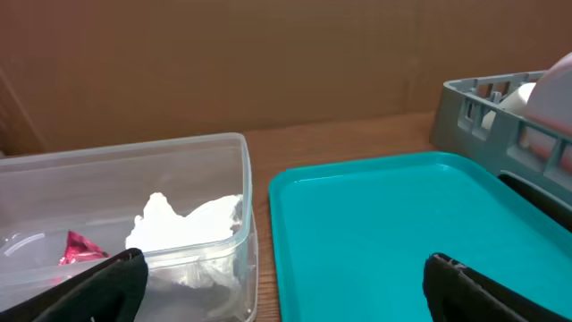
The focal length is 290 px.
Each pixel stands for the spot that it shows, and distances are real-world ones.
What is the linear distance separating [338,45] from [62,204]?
509 mm

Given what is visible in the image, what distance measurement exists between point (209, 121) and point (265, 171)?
0.211 meters

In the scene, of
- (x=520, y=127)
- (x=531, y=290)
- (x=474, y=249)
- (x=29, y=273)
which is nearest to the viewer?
(x=29, y=273)

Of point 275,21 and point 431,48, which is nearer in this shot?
point 275,21

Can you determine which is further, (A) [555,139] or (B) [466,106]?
(B) [466,106]

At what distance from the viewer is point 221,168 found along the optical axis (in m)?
0.362

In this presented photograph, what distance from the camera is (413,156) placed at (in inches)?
17.60

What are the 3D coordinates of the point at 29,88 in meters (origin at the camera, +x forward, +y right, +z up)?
(0.543, -0.488, 0.140)

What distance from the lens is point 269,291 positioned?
0.918ft

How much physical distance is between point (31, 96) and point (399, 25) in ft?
2.352

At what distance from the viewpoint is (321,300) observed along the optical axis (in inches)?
10.48

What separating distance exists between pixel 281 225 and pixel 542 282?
0.260 meters

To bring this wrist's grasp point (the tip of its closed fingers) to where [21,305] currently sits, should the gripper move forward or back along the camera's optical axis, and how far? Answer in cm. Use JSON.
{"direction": "back", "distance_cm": 3.6}

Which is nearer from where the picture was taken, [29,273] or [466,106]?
[29,273]

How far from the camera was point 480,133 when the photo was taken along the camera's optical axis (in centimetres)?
41.0

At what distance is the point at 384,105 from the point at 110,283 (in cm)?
63.6

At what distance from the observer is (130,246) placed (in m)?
0.278

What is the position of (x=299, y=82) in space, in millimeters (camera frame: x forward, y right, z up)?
(586, 26, 160)

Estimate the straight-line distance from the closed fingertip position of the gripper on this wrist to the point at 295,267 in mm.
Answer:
218

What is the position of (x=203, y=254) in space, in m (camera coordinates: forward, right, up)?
(0.193, -0.056, -0.061)

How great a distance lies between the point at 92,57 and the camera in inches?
20.86

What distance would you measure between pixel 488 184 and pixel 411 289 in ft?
0.698

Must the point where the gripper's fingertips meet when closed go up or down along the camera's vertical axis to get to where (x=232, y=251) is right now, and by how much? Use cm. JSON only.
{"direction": "down", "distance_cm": 2.8}

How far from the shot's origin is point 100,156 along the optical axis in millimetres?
335

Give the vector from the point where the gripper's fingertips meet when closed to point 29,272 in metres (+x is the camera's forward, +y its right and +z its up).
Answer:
(0.094, -0.169, -0.039)

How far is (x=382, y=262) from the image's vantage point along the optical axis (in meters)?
0.298

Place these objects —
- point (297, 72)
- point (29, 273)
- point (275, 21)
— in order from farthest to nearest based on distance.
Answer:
point (297, 72)
point (275, 21)
point (29, 273)
